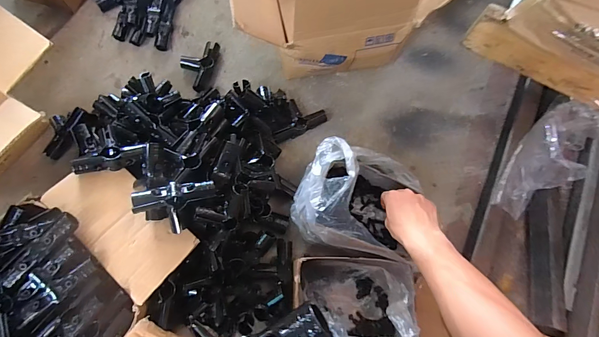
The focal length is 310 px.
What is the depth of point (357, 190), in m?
0.546
